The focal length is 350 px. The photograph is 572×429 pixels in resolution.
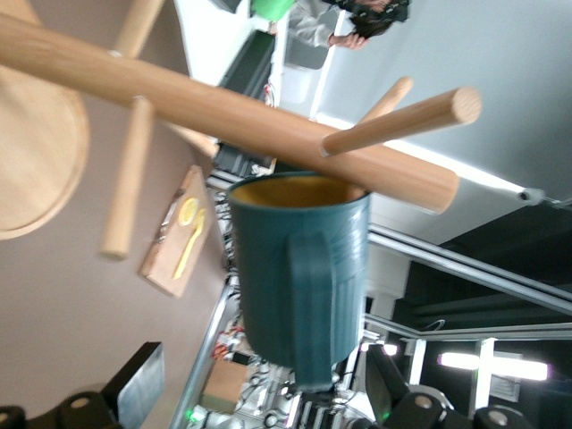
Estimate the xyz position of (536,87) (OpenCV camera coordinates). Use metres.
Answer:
(1.750, -0.926, 2.422)

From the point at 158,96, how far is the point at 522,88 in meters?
3.009

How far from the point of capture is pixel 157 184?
0.568 metres

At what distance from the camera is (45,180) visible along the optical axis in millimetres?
302

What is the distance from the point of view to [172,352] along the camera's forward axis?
1.181 metres

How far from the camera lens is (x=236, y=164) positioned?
2.897 feet

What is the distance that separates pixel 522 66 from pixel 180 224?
8.626 ft

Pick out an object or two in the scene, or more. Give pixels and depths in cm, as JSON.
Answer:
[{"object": "peg", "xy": [403, 121], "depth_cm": 11.5}]

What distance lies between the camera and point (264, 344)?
0.565 feet

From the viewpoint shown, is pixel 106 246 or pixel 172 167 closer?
pixel 106 246

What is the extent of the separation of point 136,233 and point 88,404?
1.586 ft

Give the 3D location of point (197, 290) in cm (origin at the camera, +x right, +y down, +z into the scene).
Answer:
(-33.1, 26.5, 126.0)

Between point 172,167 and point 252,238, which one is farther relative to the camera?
point 172,167

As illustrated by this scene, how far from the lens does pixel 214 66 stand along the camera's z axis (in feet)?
2.090

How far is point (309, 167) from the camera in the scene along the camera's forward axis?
0.557ft

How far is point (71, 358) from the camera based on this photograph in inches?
18.80

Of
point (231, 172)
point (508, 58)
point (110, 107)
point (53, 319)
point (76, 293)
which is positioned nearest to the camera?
point (110, 107)

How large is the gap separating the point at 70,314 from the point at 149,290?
278 mm
